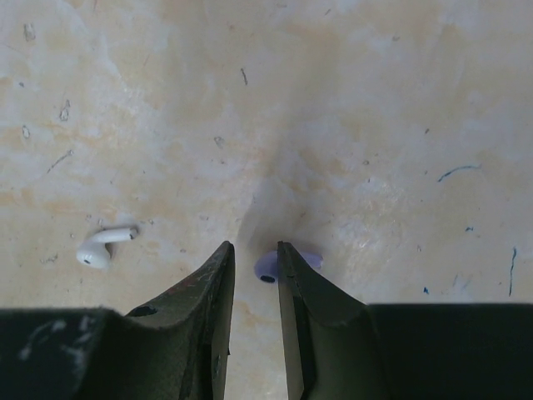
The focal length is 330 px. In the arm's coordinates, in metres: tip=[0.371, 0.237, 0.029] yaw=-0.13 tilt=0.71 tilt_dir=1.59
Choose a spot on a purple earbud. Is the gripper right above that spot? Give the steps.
Purple earbud: pixel (265, 267)
Spot straight below the gripper: (261, 239)
Offset right in the image ≈ 0.003 m
Offset up in the image ≈ -0.013 m
Image right, in the arm's axes = (cos(yaw), sin(yaw)) = (cos(-0.13), sin(-0.13)) = (0.992, -0.130)
Image up, in the arm's axes = (-sin(yaw), cos(yaw)) = (0.130, 0.992)
Move = offset right · image right + offset up · image up = 0.003 · (0.992, -0.130) + (-0.013) · (0.130, 0.992) = (0.001, -0.013) m
New position = tip + move = (0.371, 0.237) + (0.001, -0.013) = (0.372, 0.224) m
Distance to move = √(0.001² + (-0.013)²) = 0.013 m
Lined up (within 0.02 m)? 0.013 < 0.02, so yes
